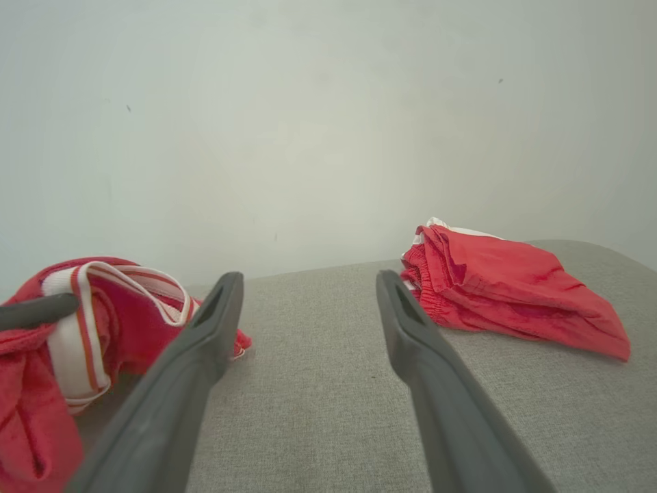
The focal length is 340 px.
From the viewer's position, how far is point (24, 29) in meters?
0.450

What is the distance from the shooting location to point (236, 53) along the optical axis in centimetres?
46.8

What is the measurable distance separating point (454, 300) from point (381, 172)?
308 mm

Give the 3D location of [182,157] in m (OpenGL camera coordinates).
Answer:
(-0.226, 0.139, -0.520)

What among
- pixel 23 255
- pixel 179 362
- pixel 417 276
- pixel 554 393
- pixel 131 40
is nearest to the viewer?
pixel 179 362

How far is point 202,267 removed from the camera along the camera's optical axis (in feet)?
1.949

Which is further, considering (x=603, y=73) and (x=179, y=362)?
(x=603, y=73)

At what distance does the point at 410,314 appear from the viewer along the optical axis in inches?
3.62

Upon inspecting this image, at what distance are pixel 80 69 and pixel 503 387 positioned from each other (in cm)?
64.4

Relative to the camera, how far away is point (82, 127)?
0.501 meters

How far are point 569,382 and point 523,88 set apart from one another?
434mm

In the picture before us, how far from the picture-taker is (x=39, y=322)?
0.146 metres

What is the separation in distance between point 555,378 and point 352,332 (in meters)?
0.150

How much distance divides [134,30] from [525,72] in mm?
558

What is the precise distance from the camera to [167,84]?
48.1cm

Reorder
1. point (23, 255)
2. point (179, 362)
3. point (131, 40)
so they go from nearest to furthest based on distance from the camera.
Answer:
point (179, 362), point (131, 40), point (23, 255)

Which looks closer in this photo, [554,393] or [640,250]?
[554,393]

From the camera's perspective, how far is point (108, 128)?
502 millimetres

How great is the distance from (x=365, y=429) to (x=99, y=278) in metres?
0.178

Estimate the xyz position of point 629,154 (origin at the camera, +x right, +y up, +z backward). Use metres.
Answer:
(0.474, 0.145, -0.520)

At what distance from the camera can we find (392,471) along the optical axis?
0.622ft

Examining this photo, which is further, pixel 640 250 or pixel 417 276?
pixel 640 250

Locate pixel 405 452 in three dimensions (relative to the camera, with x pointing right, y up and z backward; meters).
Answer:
(0.046, -0.121, -0.198)
